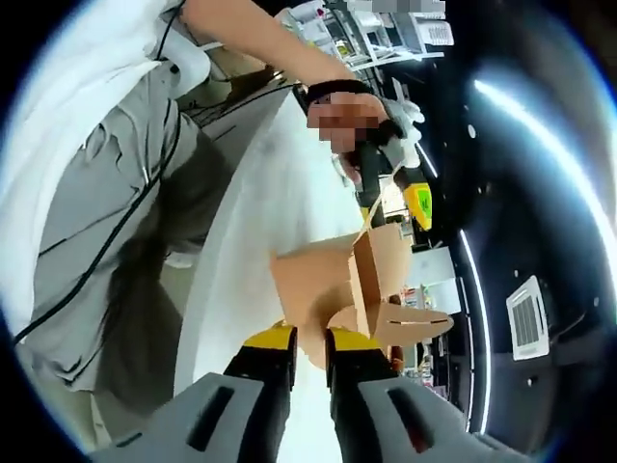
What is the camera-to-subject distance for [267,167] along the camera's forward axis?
0.740 feet

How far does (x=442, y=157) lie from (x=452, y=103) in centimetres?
146.2

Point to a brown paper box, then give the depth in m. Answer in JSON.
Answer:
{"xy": [323, 285], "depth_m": 0.170}

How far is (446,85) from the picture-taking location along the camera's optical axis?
7.554 ft

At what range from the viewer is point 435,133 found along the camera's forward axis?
11.706 ft

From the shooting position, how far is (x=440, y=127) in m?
3.264

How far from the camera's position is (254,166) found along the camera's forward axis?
7.89 inches

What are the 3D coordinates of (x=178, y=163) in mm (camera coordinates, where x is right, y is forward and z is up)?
(-173, 213, 91)

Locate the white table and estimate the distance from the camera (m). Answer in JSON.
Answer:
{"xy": [259, 222], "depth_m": 0.192}

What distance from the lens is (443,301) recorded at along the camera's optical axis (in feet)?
10.979

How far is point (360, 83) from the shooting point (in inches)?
7.65

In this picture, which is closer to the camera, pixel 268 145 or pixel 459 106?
pixel 268 145

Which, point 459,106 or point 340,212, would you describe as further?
point 459,106

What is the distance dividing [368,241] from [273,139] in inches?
7.21

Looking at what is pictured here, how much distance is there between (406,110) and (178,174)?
0.319m

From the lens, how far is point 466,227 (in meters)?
3.428

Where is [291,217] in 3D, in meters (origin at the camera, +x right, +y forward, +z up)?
(-0.025, 0.254, 0.019)

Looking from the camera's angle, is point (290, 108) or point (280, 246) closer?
point (280, 246)

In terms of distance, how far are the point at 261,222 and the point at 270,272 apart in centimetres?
5.0
